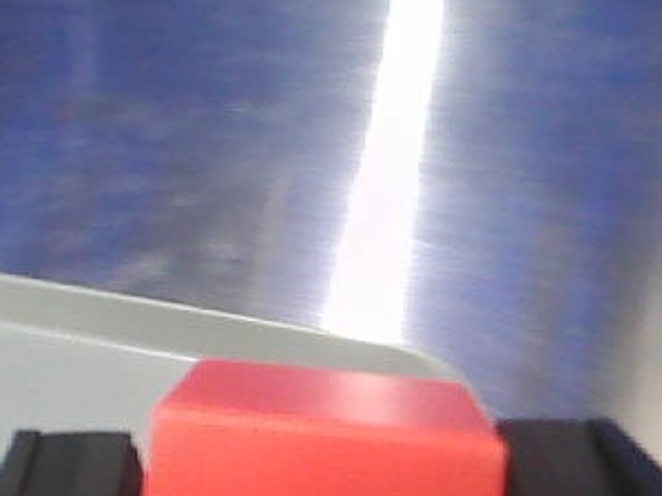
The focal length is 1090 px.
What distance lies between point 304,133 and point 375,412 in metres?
0.35

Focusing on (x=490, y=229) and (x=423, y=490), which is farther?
(x=490, y=229)

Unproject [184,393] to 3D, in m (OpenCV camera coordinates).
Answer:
(-0.014, 0.014, 0.104)

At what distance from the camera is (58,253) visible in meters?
0.42

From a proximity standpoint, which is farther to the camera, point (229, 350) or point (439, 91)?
point (439, 91)

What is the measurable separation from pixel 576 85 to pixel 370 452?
373 mm

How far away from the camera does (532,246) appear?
40.4 cm

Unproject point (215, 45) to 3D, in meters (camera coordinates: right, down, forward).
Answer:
(-0.051, -0.090, 0.482)

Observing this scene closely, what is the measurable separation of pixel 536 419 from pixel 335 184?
0.32 metres

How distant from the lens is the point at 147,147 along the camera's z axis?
0.45 m

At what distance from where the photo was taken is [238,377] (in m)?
0.11

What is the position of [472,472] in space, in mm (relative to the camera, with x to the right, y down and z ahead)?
(13, 20, 100)

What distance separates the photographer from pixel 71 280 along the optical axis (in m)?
0.41

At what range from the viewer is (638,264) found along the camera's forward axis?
0.40 meters

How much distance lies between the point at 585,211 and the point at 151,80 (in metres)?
0.19

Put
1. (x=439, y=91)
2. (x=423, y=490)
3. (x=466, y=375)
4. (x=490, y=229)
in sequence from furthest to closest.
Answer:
(x=439, y=91)
(x=490, y=229)
(x=466, y=375)
(x=423, y=490)

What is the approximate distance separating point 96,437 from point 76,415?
0.27 meters

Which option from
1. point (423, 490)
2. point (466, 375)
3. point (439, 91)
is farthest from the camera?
point (439, 91)

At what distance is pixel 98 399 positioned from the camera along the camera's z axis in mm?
375

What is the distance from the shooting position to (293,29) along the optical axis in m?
0.48

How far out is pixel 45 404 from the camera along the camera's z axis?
37.7cm

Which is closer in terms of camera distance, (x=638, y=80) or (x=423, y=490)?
(x=423, y=490)

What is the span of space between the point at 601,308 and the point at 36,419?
198mm
